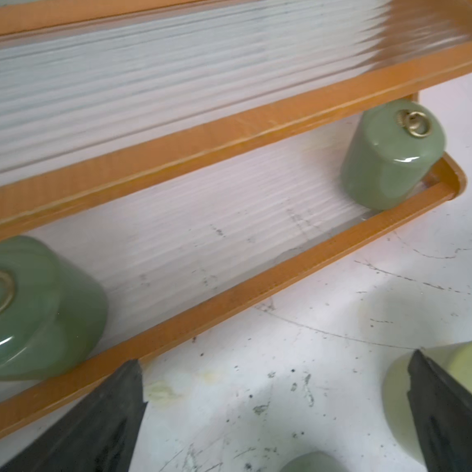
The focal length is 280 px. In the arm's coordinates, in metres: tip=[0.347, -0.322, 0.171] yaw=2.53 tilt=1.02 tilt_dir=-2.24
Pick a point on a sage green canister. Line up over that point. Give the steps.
Sage green canister: pixel (396, 147)
Going straight down, the gripper lands at: (260, 390)
Gap right in the image: about 0.101 m
Gap up in the image: about 0.157 m
Image right, in the arm's axes = (cos(yaw), sin(yaw)) = (cos(2.53), sin(2.53)) = (-0.819, 0.574)
Image up, in the arm's axes = (-sin(yaw), cos(yaw)) = (-0.574, -0.819)
Move = gap right * image right + gap up * image up = 0.101 * (-0.819, 0.574) + 0.157 * (-0.574, -0.819) = (-0.173, -0.071) m
Target = tip + move = (0.347, -0.322) + (-0.173, -0.071) = (0.174, -0.393) m
Length of the move = sqrt((-0.173)^2 + (-0.071)^2) = 0.187 m
Lined up to begin with (within 0.02 m)? 0.187 >= 0.02, so no
